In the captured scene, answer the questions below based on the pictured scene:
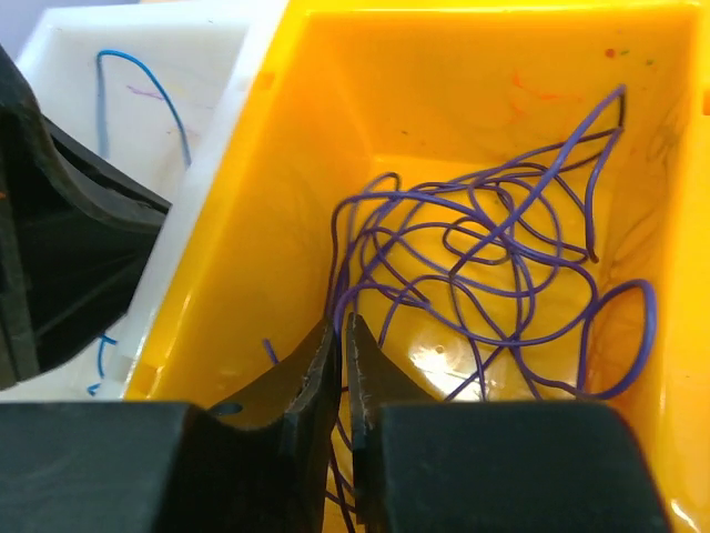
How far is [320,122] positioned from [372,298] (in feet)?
0.229

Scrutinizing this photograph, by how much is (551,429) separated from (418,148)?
0.159 m

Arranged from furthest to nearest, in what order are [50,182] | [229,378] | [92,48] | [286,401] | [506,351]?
[92,48], [506,351], [229,378], [50,182], [286,401]

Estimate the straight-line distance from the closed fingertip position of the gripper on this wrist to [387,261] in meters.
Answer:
0.041

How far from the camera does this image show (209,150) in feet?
0.421

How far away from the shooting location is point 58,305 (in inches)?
5.08

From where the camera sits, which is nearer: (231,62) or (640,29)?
(640,29)

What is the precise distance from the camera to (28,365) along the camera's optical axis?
5.00 inches

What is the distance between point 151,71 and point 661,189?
18.7 centimetres

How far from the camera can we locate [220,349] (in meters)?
0.122

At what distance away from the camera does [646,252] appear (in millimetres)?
101

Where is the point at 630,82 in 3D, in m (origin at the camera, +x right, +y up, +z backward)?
(0.075, 0.051, -0.119)

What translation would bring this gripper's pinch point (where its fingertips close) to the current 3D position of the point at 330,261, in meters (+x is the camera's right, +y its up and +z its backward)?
(-0.005, 0.022, -0.025)

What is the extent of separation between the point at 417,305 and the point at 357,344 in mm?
62

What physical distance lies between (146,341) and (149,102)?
0.140 m

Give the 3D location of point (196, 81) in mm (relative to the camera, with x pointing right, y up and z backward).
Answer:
(-66, 77, -179)

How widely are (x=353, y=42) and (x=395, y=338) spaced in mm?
104

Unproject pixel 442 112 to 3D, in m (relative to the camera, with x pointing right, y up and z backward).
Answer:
(0.030, 0.056, -0.155)

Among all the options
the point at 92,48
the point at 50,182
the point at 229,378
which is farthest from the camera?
the point at 92,48

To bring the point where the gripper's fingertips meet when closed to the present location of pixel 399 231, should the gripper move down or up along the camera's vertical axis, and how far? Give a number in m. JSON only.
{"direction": "up", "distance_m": 0.035}

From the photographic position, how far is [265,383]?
88mm

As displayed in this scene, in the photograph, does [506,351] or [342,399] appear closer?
[342,399]

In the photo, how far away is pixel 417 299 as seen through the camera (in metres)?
0.172

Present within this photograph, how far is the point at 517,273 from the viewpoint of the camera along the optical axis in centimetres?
16.2

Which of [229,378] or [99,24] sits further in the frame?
[99,24]

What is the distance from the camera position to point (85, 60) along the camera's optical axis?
0.183 m

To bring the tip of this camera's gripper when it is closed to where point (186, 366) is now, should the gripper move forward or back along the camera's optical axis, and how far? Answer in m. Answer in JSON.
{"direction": "back", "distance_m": 0.037}
